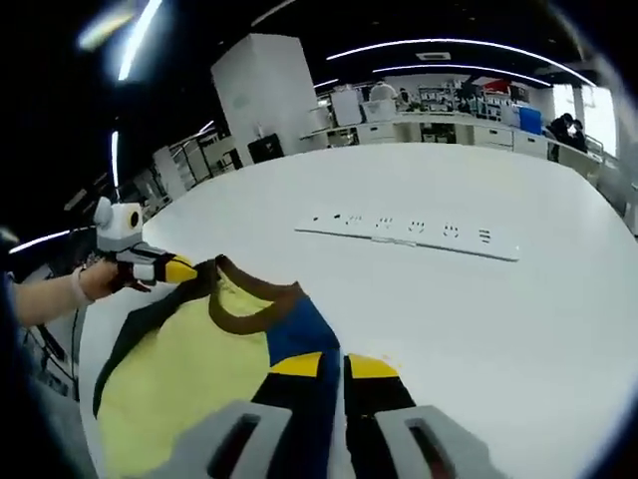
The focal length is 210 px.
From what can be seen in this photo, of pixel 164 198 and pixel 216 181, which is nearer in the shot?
pixel 216 181

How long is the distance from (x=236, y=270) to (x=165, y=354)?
5.32 inches

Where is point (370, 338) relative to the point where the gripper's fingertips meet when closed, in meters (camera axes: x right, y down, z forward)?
(0.018, 0.005, 0.017)

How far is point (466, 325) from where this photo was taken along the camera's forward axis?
0.128 meters

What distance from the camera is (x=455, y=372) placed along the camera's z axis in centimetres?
10.5

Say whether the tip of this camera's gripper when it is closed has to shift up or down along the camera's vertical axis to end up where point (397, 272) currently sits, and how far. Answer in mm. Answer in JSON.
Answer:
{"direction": "up", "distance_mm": 40}

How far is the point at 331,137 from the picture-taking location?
9.673 feet

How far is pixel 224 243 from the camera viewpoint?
0.333 m

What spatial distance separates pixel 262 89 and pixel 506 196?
9.258 feet

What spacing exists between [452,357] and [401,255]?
0.116 m

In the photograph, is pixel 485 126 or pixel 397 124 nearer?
pixel 485 126

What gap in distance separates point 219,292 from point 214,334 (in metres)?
0.059

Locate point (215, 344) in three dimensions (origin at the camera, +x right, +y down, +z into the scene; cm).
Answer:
(-10.8, 8.2, 16.2)

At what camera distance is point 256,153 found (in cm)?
225.5

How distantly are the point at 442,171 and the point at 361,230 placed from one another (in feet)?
0.884

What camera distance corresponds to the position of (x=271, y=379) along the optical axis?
7.9cm

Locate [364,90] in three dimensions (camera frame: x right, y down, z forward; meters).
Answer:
(0.746, -3.756, 3.612)

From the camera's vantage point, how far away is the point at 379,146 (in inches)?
26.82

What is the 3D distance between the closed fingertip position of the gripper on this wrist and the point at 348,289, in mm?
67

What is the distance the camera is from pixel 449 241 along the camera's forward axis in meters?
0.203

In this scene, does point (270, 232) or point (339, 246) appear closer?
point (339, 246)

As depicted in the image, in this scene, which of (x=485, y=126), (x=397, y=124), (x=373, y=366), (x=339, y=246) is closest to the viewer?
(x=373, y=366)

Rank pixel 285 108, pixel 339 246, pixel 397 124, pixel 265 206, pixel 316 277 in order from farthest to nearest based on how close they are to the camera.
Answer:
pixel 285 108 → pixel 397 124 → pixel 265 206 → pixel 339 246 → pixel 316 277

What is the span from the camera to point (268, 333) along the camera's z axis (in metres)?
0.161

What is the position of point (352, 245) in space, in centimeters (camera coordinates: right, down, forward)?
(2.4, -1.2, 24.0)

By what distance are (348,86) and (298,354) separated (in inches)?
96.15

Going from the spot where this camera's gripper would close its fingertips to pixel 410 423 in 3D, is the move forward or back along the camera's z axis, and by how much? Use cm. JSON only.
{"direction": "back", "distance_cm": 7.8}
